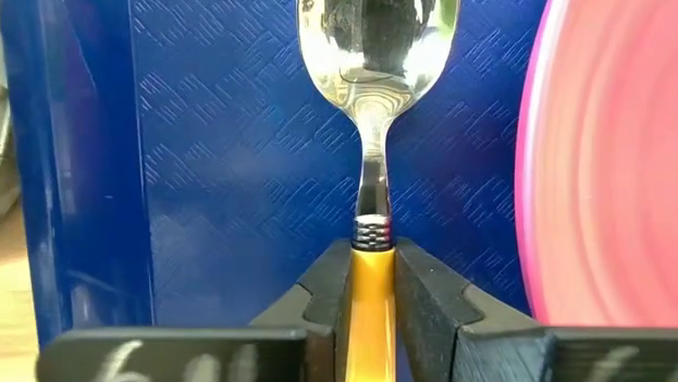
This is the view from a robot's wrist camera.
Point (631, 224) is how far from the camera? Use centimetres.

10.0 centimetres

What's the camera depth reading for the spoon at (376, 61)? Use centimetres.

9.2 centimetres

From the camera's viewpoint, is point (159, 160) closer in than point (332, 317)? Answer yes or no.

no

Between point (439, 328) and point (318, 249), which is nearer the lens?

point (439, 328)

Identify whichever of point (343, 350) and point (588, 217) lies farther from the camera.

point (588, 217)

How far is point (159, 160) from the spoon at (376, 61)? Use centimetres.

7.4 centimetres

